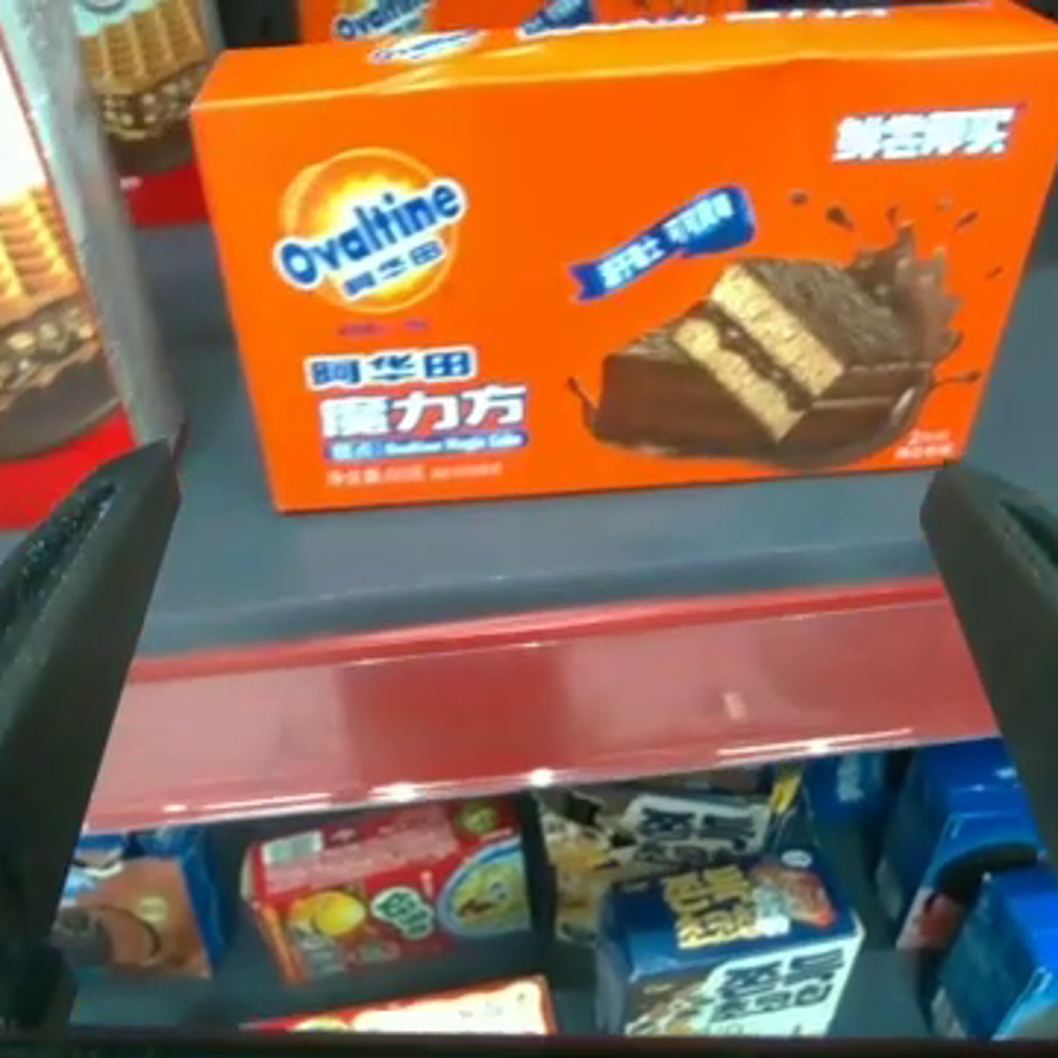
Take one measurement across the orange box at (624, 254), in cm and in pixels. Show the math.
True size ≈ 17.0 cm
Edges: (226, 283), (1035, 225)
Size in the image = sqrt((1035 - 226)^2 + (283 - 225)^2) = 811 px
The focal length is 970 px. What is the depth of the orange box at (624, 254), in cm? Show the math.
Depth = focal length * true size / size in the image = 970 * 17.0 / 811 = 20.3 cm
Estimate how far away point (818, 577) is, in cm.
22.7
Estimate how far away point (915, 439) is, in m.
0.239
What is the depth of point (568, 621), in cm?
21.2
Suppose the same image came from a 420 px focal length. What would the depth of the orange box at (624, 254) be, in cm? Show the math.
Depth = focal length * true size / size in the image = 420 * 17.0 / 811 = 8.8 cm
